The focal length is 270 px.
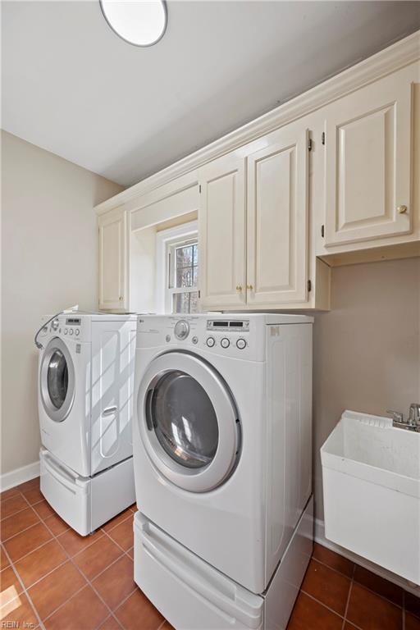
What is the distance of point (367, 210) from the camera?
1.15 metres

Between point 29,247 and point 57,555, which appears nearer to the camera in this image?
point 57,555

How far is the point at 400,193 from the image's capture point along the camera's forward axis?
107 centimetres

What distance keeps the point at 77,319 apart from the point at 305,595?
1854 millimetres

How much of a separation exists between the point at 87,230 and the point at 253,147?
1.78m

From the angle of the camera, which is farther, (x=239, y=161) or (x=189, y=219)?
(x=189, y=219)

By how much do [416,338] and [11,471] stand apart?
2865mm

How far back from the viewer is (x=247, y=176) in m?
1.54

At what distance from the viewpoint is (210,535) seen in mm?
996

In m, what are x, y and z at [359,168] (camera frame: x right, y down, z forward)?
(0.65, -0.64, 1.17)

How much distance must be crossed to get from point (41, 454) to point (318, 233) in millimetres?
2314

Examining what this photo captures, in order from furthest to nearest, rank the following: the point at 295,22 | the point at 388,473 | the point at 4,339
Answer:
1. the point at 4,339
2. the point at 295,22
3. the point at 388,473

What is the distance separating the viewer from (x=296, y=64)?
1448 mm

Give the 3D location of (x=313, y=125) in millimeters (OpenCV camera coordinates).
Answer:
(512, -937, 1314)

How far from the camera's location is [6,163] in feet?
6.70

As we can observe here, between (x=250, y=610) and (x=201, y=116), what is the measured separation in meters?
2.54

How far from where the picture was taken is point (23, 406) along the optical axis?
7.02 ft

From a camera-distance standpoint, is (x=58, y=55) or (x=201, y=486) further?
(x=58, y=55)

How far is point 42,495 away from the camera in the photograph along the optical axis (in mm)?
1956

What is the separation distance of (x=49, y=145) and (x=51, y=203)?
449 mm

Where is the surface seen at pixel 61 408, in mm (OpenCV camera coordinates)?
(-959, 599, 1716)

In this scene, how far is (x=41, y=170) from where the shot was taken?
224 cm

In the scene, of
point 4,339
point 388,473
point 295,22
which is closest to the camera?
point 388,473
